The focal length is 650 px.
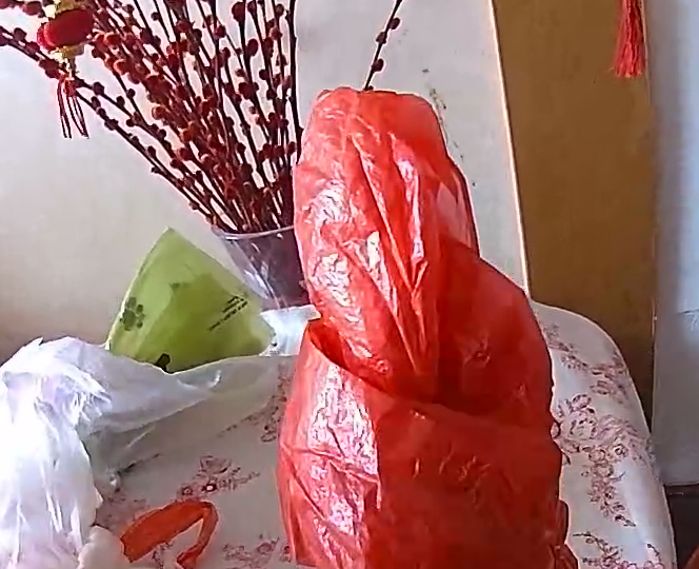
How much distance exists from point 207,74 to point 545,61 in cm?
38.6

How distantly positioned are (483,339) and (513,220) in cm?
70.9

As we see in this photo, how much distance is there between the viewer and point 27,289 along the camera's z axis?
0.991 m

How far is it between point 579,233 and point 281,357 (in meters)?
0.502

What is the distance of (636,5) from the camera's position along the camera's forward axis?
0.382m

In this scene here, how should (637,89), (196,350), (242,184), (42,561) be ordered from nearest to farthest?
(42,561)
(196,350)
(242,184)
(637,89)

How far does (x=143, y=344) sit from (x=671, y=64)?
2.030 ft

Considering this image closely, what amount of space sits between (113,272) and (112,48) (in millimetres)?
583

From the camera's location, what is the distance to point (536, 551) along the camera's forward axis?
0.292 ft

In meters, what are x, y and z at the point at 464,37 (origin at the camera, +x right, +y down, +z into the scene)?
(0.115, -0.281, 0.686)

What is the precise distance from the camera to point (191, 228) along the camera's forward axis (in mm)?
879

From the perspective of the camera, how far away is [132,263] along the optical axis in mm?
925

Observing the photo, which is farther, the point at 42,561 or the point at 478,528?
the point at 42,561

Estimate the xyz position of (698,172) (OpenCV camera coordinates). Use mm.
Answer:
(401, -152, 687)

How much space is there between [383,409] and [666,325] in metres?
0.810

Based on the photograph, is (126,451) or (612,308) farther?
(612,308)

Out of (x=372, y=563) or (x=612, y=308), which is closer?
(x=372, y=563)

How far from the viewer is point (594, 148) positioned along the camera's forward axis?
692 mm

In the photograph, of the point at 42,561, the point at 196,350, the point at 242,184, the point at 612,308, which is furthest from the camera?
the point at 612,308

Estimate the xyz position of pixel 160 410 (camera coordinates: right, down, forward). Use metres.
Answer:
(-0.087, 0.053, 0.285)

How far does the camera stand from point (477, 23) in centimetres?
67.6

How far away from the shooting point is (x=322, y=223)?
4.26 inches

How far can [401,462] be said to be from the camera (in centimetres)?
9.1
